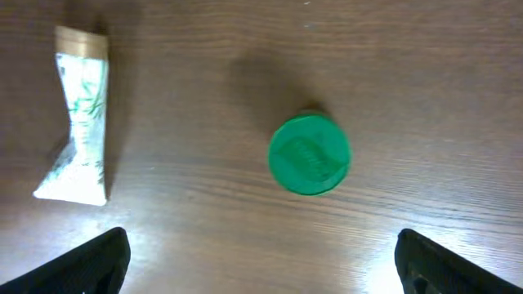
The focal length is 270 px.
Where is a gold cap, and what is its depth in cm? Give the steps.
Location: (78, 43)
Opposite edges: (78, 55), (83, 32)
Size in pixels = sqrt((83 - 78)^2 + (55 - 32)^2) = 24 px
Real size ≈ 2.4 cm
Distance = focal length * real size / size in pixels = 270 * 2.4 / 24 = 27.0 cm
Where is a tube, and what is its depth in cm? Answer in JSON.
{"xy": [73, 183], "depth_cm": 31.0}
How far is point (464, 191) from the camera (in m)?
0.271
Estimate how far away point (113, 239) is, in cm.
8.7
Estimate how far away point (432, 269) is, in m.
0.074
